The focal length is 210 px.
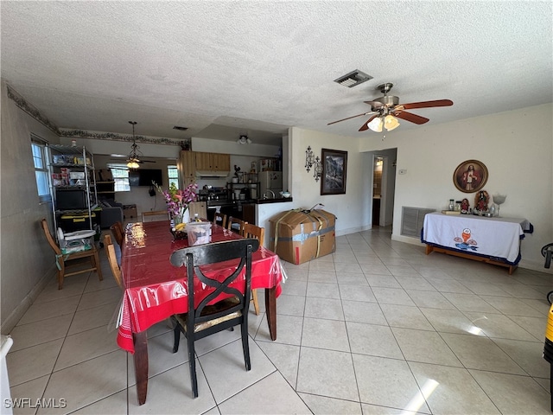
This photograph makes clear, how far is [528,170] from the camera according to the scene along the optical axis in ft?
10.6

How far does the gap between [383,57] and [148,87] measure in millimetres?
2416

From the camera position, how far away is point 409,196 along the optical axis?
4.61 metres

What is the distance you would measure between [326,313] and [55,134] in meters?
5.97

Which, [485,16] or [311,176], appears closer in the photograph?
[485,16]

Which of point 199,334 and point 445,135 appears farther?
point 445,135

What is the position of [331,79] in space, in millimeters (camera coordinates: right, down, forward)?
(563, -1308, 2197)

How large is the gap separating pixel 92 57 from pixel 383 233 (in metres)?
6.11

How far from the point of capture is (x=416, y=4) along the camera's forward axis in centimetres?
127

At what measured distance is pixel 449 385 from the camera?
1.44m

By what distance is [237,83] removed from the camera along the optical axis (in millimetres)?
2305

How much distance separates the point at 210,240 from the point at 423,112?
375 cm

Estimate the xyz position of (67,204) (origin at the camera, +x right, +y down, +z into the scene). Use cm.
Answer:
(-342, -5, 351)

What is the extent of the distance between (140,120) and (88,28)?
285 cm

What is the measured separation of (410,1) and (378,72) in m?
0.82

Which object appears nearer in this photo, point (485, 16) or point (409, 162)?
point (485, 16)

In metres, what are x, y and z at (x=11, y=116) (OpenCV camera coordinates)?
(-2.93, -1.01, 2.37)

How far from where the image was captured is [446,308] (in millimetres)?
2307

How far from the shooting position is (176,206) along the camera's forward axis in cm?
231

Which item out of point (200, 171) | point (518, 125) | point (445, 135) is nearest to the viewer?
point (518, 125)

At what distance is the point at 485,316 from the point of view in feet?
7.07

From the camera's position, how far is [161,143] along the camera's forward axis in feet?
18.5

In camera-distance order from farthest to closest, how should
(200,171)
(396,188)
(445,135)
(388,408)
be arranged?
(200,171)
(396,188)
(445,135)
(388,408)
